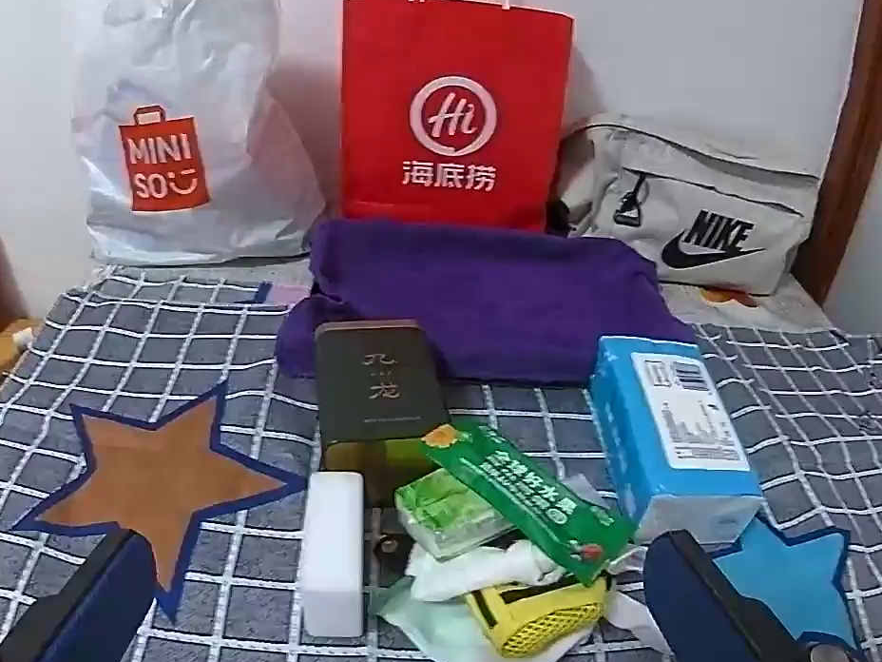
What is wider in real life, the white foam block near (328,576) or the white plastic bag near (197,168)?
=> the white plastic bag
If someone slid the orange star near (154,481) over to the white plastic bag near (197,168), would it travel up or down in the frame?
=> up
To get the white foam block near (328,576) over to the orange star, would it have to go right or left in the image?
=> left
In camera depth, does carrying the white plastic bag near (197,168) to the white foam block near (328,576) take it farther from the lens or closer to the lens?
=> closer
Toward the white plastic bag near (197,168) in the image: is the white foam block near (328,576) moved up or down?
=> up
